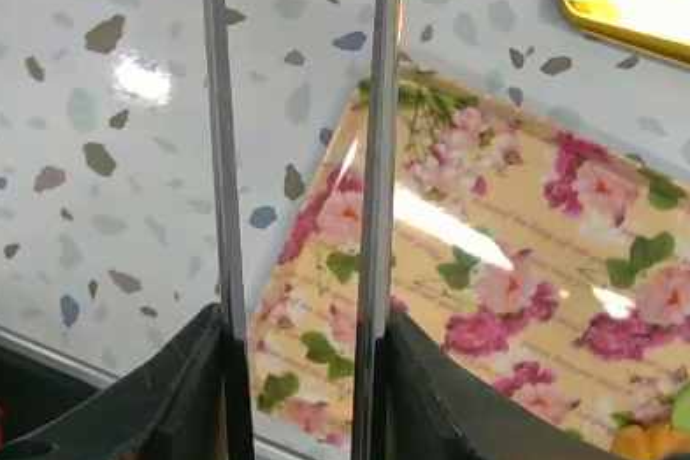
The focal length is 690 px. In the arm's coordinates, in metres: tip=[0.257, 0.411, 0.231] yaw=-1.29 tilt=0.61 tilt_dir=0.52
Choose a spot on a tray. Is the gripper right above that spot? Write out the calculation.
Tray: pixel (566, 271)
Where the gripper would land: (380, 157)
Gap right in the image ≈ 0.097 m
Gap up in the image ≈ -0.056 m
Image right, in the arm's axes = (cos(yaw), sin(yaw)) = (cos(-1.29), sin(-1.29)) = (0.277, -0.961)
Image up, in the arm's axes = (-sin(yaw), cos(yaw)) = (0.961, 0.277)
Move = gap right × image right + gap up × image up = 0.097 × (0.277, -0.961) + (-0.056) × (0.961, 0.277) = (-0.027, -0.109) m
Target = tip + move = (0.257, 0.411) + (-0.027, -0.109) = (0.230, 0.302) m
Length of the move = √((-0.027)² + (-0.109)²) = 0.112 m
Lined up (within 0.02 m)? 0.112 ≥ 0.02, so no
